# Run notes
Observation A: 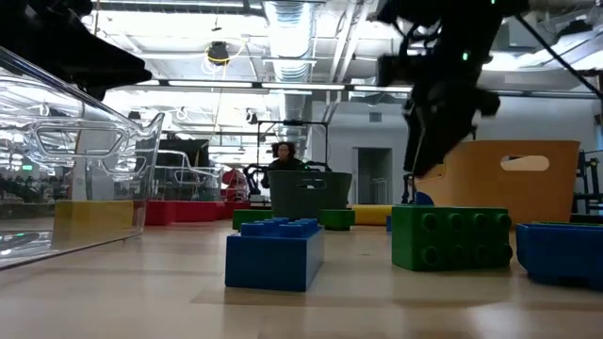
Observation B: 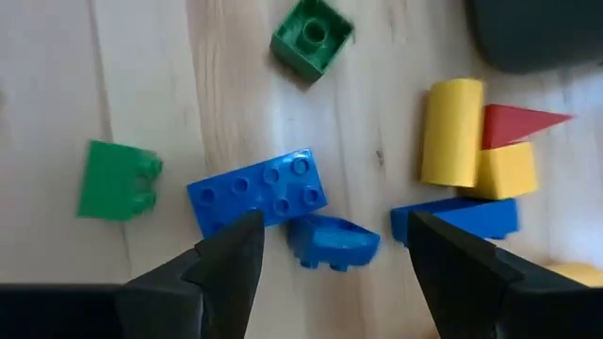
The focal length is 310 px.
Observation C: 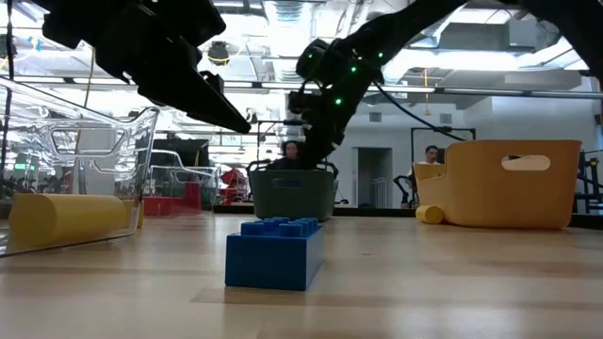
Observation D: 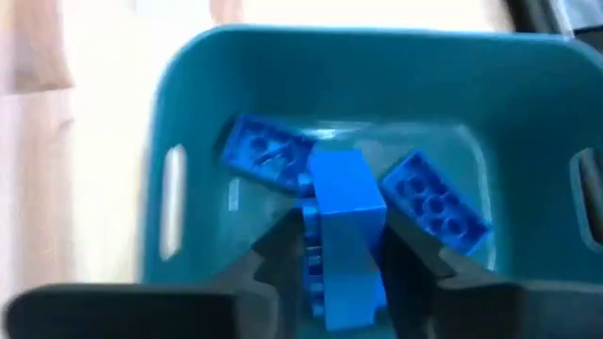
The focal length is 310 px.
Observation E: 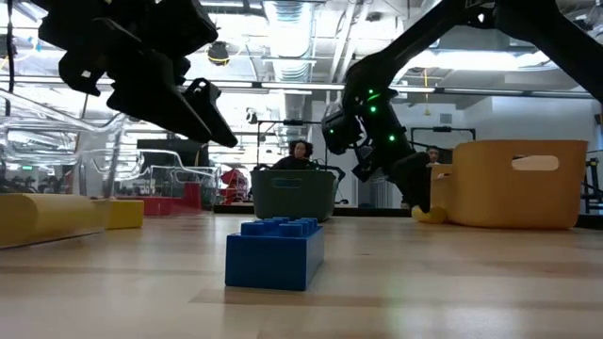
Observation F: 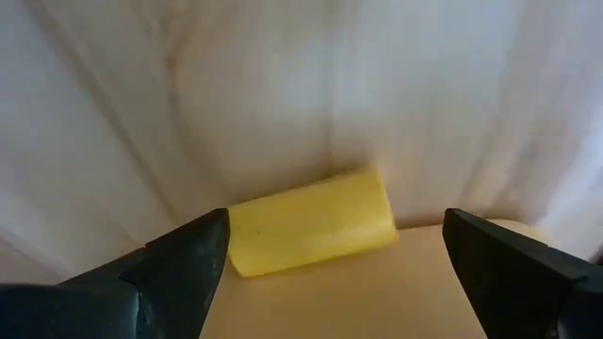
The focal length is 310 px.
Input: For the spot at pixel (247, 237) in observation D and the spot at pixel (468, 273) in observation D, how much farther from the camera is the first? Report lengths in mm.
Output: Looks like 116 millimetres.
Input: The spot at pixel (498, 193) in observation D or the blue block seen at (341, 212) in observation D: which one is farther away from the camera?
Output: It's the spot at pixel (498, 193) in observation D.
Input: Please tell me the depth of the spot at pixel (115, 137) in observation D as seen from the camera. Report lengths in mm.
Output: Close to 198 millimetres.
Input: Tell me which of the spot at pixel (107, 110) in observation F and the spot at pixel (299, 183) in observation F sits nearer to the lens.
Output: The spot at pixel (107, 110) in observation F is the nearer one.
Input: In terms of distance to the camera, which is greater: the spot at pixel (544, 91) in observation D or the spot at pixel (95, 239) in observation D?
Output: The more distant is the spot at pixel (95, 239) in observation D.
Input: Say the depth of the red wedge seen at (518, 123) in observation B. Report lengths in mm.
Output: That's 170 millimetres.
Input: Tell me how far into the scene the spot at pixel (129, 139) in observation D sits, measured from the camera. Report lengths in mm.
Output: 198 millimetres.
